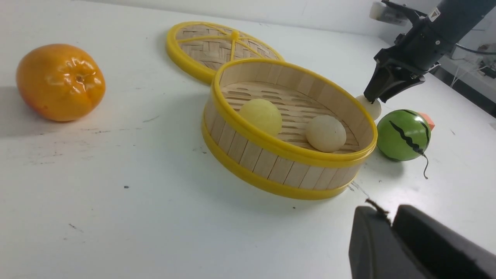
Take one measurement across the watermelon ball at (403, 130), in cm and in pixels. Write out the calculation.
Actual size ≈ 7.4 cm
Opposite edges: (403, 109), (403, 160)
Size in pixels = 160 - 109 = 51 px
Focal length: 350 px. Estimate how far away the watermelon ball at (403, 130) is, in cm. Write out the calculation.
Depth = focal length * actual size / size in pixels = 350 * 7.4 / 51 = 50.8 cm
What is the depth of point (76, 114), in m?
0.36
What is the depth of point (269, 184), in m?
0.39
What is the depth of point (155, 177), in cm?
35.8
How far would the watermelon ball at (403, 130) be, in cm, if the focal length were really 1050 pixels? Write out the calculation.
Depth = focal length * actual size / size in pixels = 1050 * 7.4 / 51 = 152.4 cm
